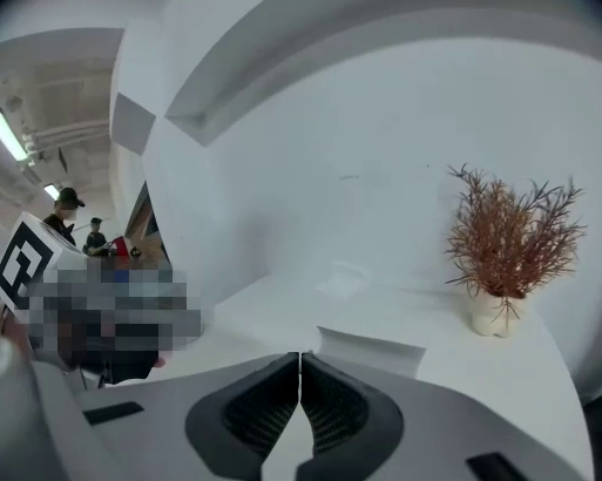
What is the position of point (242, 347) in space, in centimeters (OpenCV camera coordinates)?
(-11.7, 20.7, 29.9)

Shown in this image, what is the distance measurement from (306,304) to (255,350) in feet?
0.559

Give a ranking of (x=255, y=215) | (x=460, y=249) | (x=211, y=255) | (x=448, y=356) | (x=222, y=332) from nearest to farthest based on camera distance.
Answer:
1. (x=448, y=356)
2. (x=460, y=249)
3. (x=222, y=332)
4. (x=255, y=215)
5. (x=211, y=255)

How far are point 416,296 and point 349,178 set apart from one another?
0.314m

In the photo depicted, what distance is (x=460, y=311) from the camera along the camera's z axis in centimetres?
26.4

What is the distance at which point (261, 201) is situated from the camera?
0.580m

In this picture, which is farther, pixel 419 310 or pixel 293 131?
pixel 293 131

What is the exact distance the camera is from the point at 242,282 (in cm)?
80.1

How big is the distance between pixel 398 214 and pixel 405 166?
0.334 feet

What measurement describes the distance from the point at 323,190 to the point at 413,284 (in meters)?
0.321

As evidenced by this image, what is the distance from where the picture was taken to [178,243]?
65.1cm

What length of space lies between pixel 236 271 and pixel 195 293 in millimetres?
212

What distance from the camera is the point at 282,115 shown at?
44.9 centimetres

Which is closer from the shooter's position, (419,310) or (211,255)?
(419,310)

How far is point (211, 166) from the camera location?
2.245ft

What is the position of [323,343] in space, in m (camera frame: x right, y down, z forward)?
(0.036, 0.165, 0.254)

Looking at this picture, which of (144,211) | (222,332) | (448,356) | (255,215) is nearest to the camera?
(448,356)

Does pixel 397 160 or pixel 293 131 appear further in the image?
pixel 293 131

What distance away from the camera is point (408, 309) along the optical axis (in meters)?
0.318

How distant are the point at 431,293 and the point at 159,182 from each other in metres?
1.012

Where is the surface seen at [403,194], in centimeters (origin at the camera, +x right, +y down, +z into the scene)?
(21.3, -10.2, 34.2)

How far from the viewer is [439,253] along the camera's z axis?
322mm

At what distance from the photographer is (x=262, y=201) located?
22.71 inches
